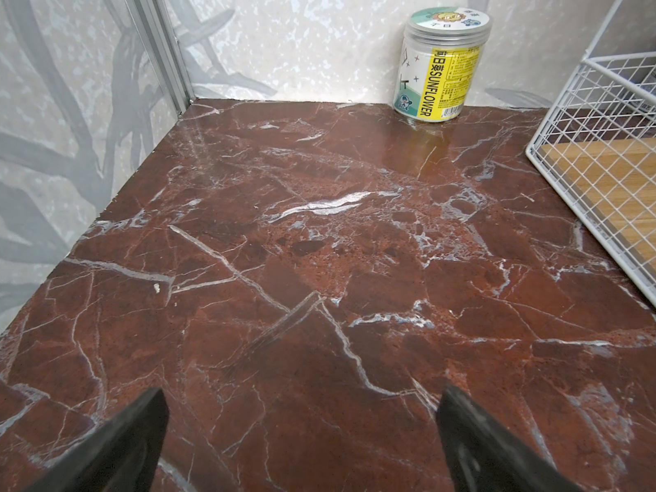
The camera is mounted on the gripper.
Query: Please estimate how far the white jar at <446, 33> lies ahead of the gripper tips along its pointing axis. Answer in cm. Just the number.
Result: 26.2
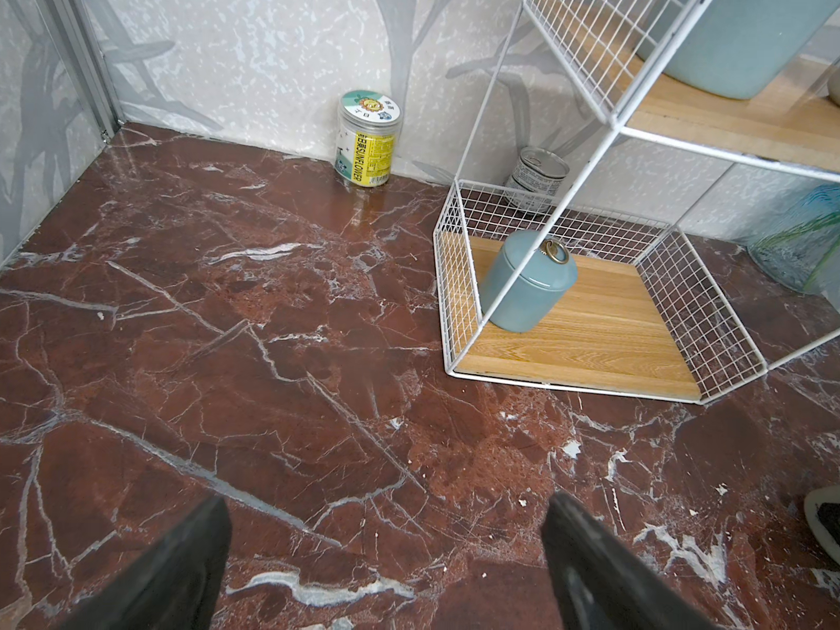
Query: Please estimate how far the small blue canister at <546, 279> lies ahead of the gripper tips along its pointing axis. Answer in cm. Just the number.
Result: 24.2
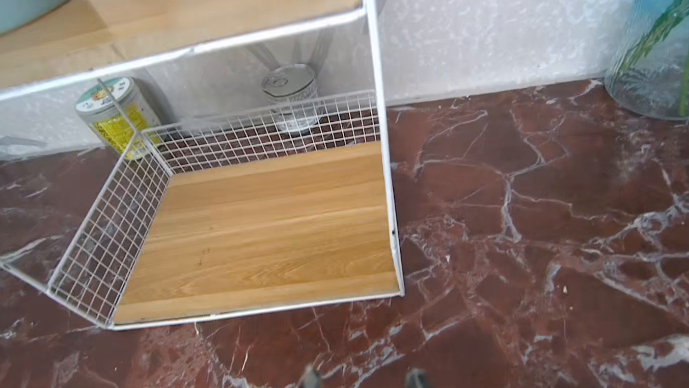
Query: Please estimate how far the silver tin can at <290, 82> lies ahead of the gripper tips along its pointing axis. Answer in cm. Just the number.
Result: 41.9
